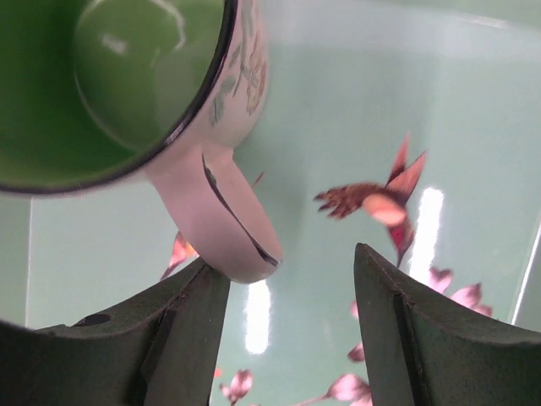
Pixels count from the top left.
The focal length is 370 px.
[request] how much left or right till im lined up with the teal mug
(Unit: m) Just the number. Positive means left.
[reply] 0.091
[request] If the end effector travels 0.05m straight along where it's pointed, does it stop short of the teal mug? True or false?
[reply] true
